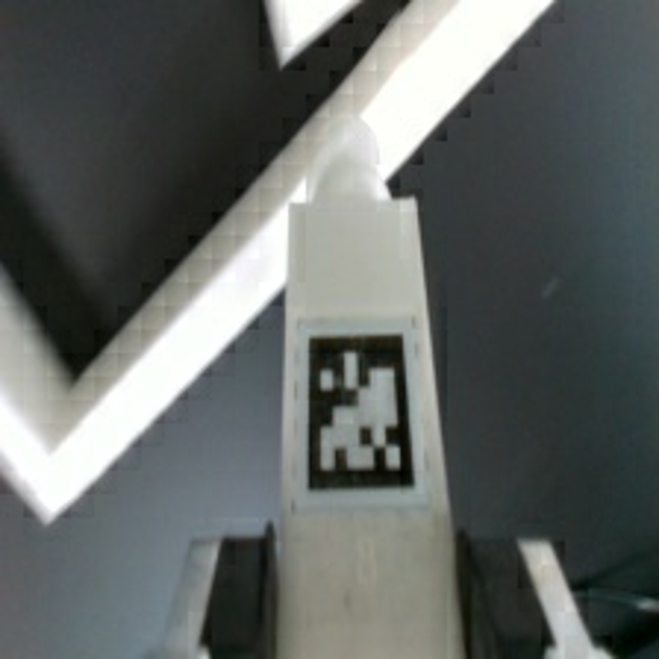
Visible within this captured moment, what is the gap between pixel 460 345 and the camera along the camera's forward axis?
28.2cm

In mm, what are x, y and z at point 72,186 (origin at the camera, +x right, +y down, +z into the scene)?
(-127, -38, 226)

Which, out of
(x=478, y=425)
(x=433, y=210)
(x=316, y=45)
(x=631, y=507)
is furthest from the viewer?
(x=631, y=507)

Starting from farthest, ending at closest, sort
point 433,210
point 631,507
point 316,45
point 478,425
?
point 631,507 > point 478,425 > point 433,210 > point 316,45

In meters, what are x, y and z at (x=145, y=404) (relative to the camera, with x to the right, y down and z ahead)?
(-0.096, 0.023, 0.237)

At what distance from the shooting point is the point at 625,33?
0.738 ft

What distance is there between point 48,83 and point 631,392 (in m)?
0.35

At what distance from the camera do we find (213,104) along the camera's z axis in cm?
21.9

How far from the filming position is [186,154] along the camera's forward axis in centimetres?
22.6

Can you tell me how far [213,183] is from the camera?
232 millimetres

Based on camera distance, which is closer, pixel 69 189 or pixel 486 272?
pixel 69 189

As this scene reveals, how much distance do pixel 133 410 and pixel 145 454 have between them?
58 millimetres

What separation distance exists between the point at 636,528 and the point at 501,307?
186mm

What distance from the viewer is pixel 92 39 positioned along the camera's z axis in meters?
0.20

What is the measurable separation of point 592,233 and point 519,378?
6.4 centimetres

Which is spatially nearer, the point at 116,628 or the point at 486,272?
the point at 486,272

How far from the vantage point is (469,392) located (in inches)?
11.62

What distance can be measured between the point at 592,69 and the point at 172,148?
8.14 inches

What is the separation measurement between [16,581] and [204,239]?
20.9 centimetres

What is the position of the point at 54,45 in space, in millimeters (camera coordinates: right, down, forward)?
(-122, -69, 204)

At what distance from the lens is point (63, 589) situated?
0.33 m

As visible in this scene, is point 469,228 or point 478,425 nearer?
point 469,228

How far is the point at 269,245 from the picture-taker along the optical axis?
8.35 inches
